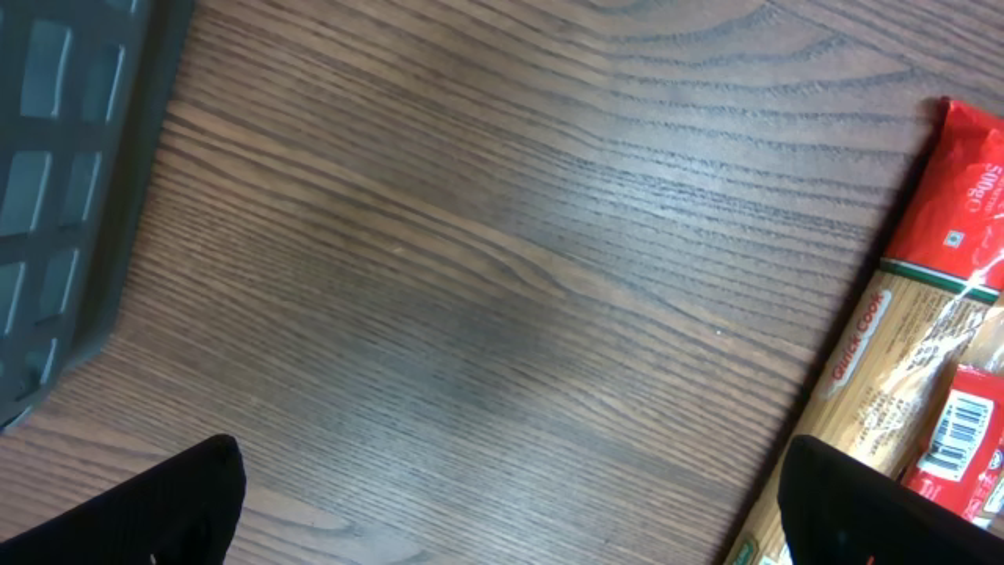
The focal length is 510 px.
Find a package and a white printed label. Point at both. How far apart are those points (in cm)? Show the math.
Package: at (932, 291), depth ≈ 19.6 cm
White printed label: at (963, 421), depth ≈ 18.5 cm
Difference in the image plane ≈ 4.8 cm
Depth difference = 19.6 − 18.5 = 1.1 cm
Total distance = √(difference in the image plane² + depth difference²) = √(4.8² + 1.1²) = 4.9 cm
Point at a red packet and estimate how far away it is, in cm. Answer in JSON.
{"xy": [953, 476], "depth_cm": 18.8}
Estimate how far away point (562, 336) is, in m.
0.228
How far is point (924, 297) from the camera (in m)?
0.197
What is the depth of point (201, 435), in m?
0.246
